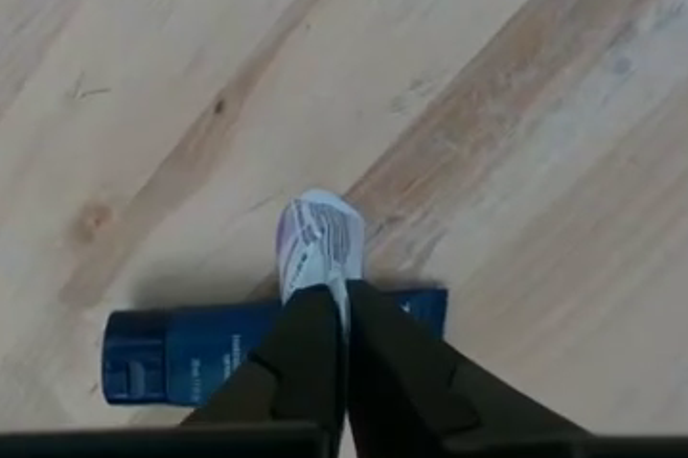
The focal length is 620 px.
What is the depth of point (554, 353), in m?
0.196
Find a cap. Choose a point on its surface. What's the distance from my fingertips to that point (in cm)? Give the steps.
Where the fingertips would meet: pixel (334, 300), depth ≈ 11.0 cm
Cap: pixel (133, 340), depth ≈ 18.5 cm
Ahead = object depth - fingertip depth = 18.5 - 11.0 = 7.5 cm
Right of the fingertips ≈ -5.3 cm
Down from the fingertips ≈ 2.5 cm
Straight-line distance = √(ahead² + right² + down²) = √(7.5² + (-5.3)² + 2.5²) = 9.5 cm
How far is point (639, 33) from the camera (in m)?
0.163
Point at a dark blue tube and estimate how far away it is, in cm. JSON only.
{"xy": [177, 349], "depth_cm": 18.3}
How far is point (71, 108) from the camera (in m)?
0.187
